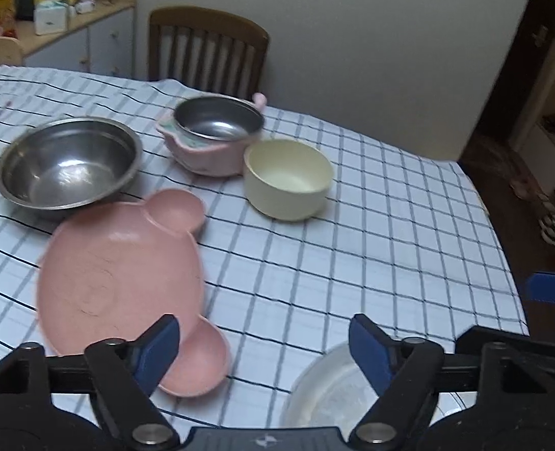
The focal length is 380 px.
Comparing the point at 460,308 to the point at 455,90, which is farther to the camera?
the point at 455,90

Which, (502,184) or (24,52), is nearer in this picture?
(24,52)

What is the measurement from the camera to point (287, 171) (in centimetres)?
51.3

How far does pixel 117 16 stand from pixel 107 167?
88.2 cm

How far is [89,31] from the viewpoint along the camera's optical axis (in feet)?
3.019

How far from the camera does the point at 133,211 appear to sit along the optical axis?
15.65 inches

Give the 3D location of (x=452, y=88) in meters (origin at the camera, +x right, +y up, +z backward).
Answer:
(0.618, 0.483, -1.190)

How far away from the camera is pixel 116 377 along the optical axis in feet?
0.251

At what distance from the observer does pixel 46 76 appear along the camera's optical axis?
0.645 metres

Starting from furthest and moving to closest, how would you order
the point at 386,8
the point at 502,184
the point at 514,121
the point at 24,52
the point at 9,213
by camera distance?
1. the point at 514,121
2. the point at 502,184
3. the point at 386,8
4. the point at 24,52
5. the point at 9,213

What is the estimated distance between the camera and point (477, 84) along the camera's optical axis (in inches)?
45.56

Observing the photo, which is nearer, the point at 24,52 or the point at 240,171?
the point at 240,171

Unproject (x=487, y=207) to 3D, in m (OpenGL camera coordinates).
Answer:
(1.268, 0.112, -2.059)

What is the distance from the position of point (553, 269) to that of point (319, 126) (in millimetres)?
1916

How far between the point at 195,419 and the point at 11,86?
72.1cm

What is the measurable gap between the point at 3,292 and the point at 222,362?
238 millimetres

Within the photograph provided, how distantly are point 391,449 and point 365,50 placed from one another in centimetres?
129.9

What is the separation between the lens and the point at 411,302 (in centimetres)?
41.7

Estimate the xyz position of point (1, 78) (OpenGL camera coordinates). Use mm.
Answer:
(-594, 325, -625)

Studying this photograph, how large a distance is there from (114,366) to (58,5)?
1045 mm

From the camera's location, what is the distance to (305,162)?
0.507 m

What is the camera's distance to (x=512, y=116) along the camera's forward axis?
106.00 inches

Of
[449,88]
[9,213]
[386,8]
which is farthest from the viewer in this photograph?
[449,88]
